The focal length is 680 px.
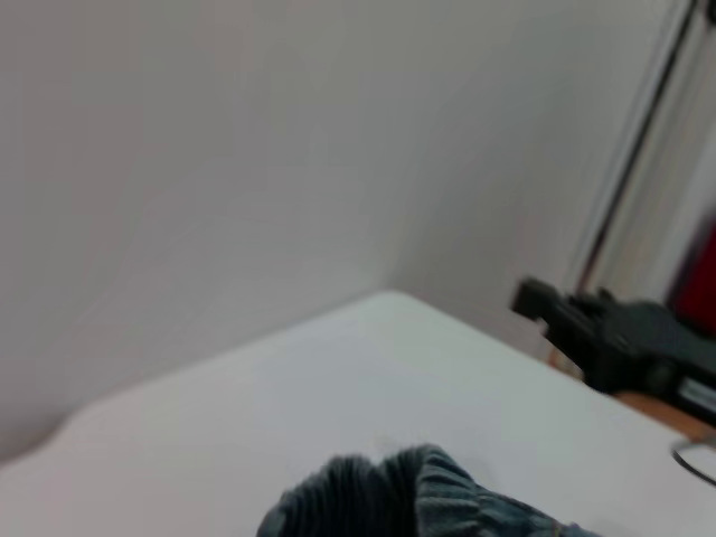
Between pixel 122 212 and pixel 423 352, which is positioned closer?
pixel 122 212

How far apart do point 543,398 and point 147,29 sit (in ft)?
1.364

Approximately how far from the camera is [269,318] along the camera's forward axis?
0.582m

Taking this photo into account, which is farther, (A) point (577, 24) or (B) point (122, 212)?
(A) point (577, 24)

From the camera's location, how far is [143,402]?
0.493 metres

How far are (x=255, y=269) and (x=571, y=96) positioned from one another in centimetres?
53.2

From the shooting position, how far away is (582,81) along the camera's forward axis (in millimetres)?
877

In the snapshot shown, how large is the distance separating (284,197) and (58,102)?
20.1 centimetres

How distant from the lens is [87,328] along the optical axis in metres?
0.437

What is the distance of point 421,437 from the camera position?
505 mm

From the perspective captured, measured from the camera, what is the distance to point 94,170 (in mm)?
392

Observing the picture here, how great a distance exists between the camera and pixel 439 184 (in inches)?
27.87

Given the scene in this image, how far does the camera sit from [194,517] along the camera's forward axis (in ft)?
1.361

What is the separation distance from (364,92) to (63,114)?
255 mm

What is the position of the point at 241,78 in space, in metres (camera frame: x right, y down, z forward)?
(-0.071, -0.126, 0.446)

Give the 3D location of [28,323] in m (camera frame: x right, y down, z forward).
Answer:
(-0.188, 0.031, 0.402)

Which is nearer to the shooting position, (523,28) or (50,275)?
(50,275)
